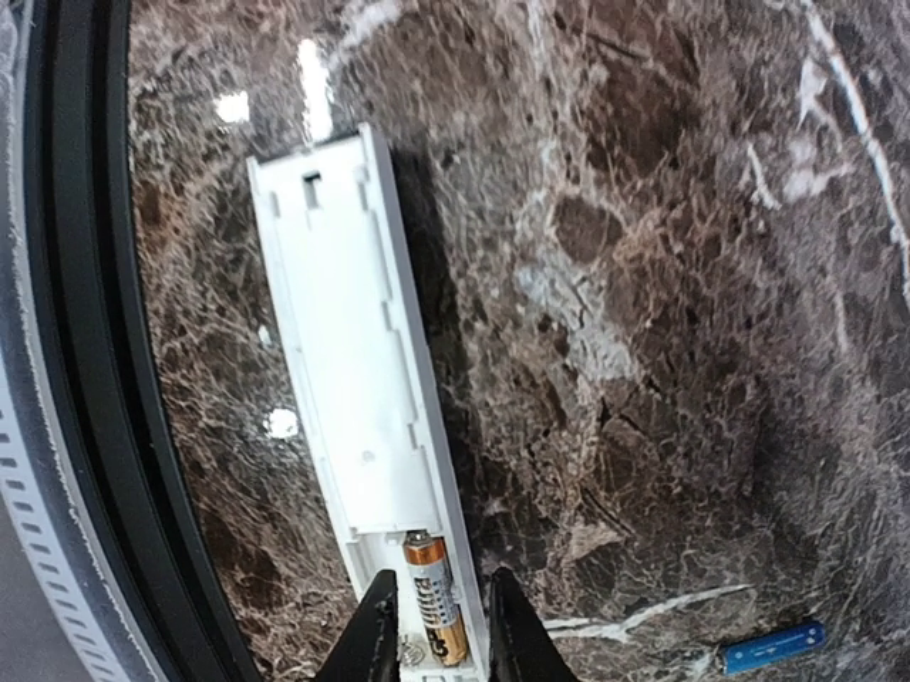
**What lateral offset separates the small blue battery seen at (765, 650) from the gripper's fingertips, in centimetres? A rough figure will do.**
Roughly 11 centimetres right for the small blue battery seen at (765, 650).

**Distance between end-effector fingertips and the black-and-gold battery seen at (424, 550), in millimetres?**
It measures 16 millimetres.

